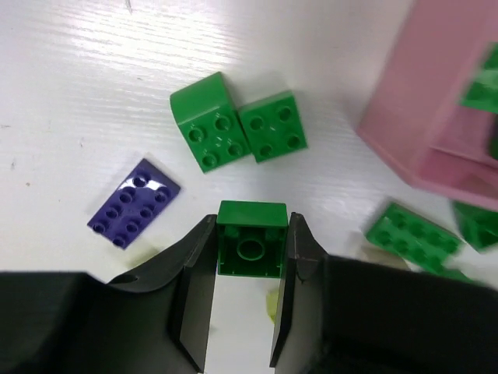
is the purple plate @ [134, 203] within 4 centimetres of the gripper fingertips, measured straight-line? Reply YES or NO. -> NO
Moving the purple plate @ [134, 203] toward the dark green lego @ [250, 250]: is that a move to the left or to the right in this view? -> right
